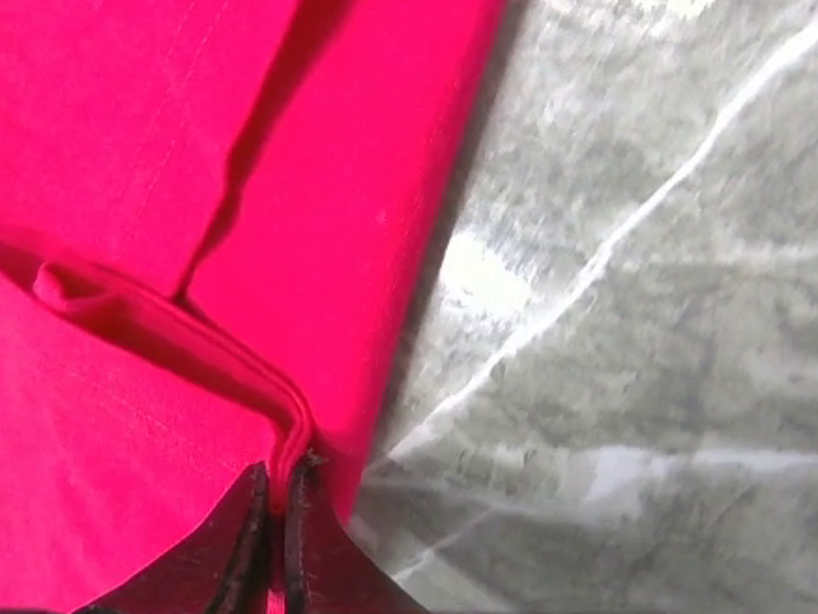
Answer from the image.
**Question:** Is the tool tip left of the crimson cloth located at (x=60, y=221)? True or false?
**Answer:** false

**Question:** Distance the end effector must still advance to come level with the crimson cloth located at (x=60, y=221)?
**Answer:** 2.0 inches

